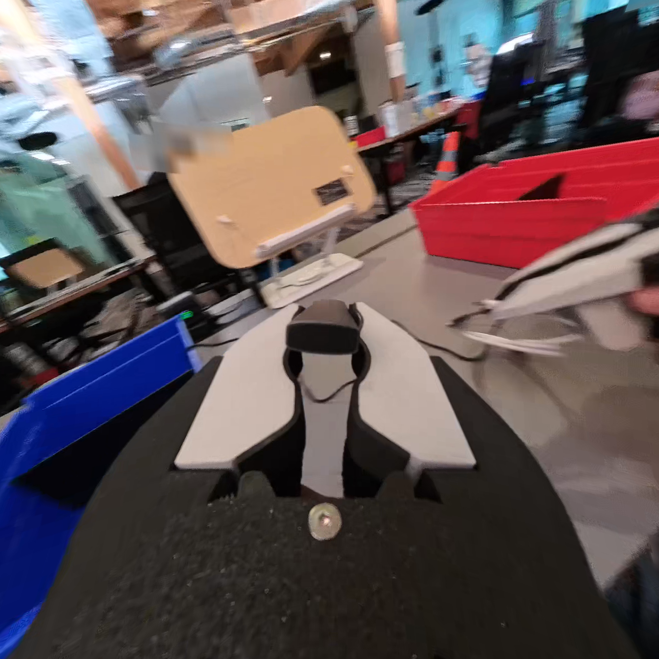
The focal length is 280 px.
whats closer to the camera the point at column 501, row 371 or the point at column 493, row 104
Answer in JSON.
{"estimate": "point at column 501, row 371"}

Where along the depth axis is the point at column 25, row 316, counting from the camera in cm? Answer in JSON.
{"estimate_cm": 186.0}

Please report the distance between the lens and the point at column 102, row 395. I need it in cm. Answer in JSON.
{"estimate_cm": 40.5}

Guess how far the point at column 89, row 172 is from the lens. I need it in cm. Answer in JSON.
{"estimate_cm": 476.7}

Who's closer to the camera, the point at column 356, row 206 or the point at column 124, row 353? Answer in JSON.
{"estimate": "point at column 124, row 353"}

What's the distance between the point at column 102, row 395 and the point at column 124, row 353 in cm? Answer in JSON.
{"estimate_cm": 6.8}

